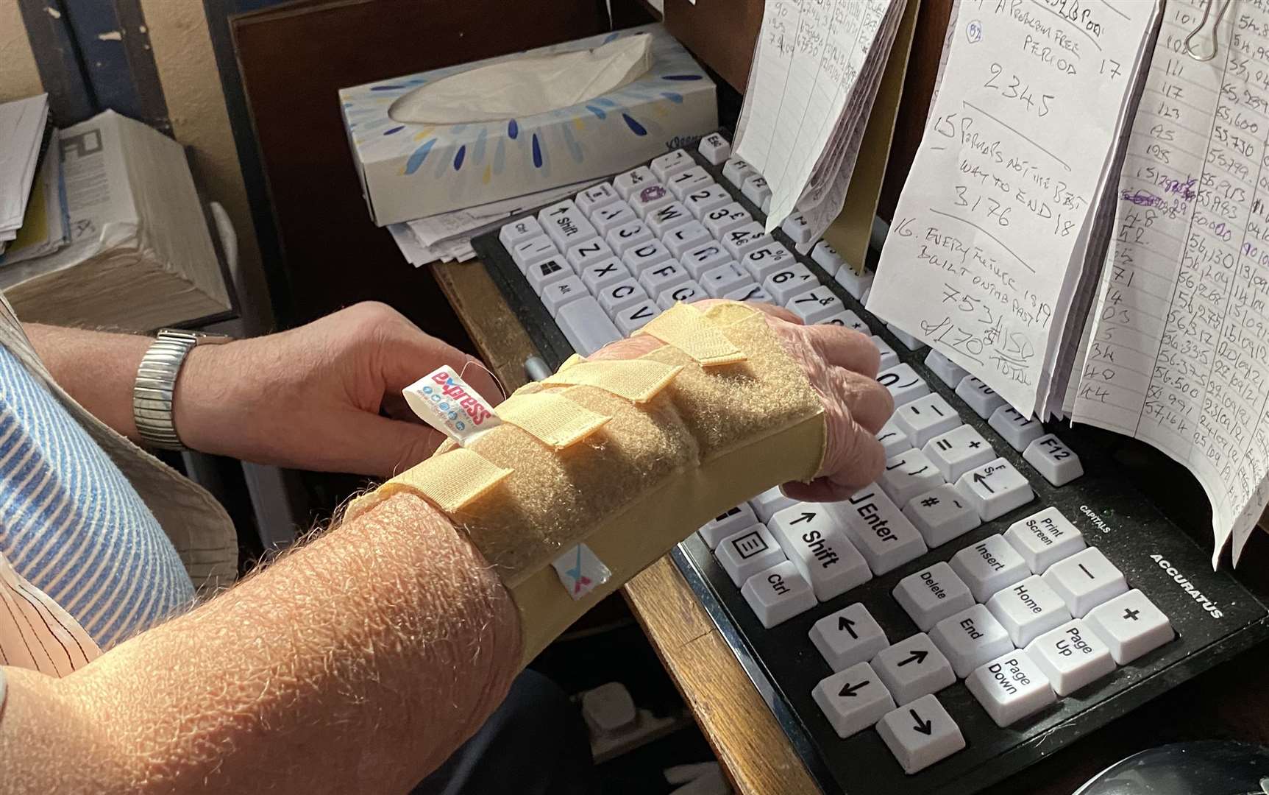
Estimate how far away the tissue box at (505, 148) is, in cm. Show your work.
Edges: (352, 160), (712, 83)
Physical span ~ 30.0 cm
Span in pixels = sqrt((712 - 352)**2 + (160 - 83)**2) = 368 px
Focal length ~ 1060 px
Distance = focal length * physical span / span in pixels = 1060 * 30.0 / 368 = 86.4 cm
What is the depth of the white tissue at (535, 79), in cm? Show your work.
Edges: (388, 111), (652, 63)
Physical span ~ 23.3 cm
Span in pixels = sqrt((652 - 388)**2 + (111 - 63)**2) = 268 px
Distance = focal length * physical span / span in pixels = 1060 * 23.3 / 268 = 92.2 cm
